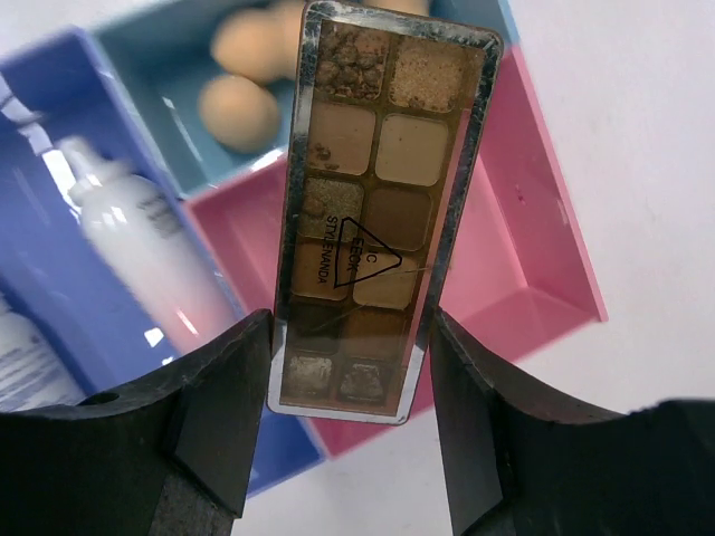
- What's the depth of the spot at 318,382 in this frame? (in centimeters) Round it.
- 15 centimeters, roughly.
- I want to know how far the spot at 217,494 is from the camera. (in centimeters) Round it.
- Close to 9 centimeters.
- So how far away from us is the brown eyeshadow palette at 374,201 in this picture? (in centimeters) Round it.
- The brown eyeshadow palette at 374,201 sits about 12 centimeters away.
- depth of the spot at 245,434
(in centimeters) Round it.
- Roughly 11 centimeters.
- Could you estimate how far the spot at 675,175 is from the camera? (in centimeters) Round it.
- It's roughly 31 centimeters from the lens.
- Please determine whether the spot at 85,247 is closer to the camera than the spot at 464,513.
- No
